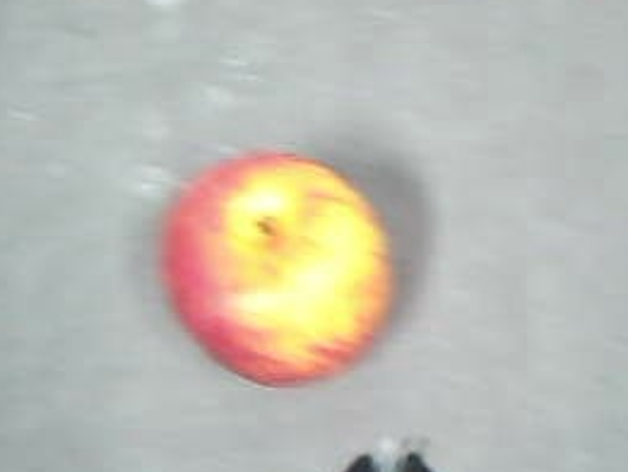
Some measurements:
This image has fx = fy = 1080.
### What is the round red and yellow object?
An apple

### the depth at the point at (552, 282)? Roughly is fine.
375 mm or so.

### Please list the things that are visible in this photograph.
An apple, a grey surface and dark gripper tips

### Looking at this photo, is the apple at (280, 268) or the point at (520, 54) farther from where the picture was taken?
That would be the point at (520, 54).

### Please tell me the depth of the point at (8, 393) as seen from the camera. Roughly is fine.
Somewhere near 419 mm.

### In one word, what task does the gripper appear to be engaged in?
Reaching

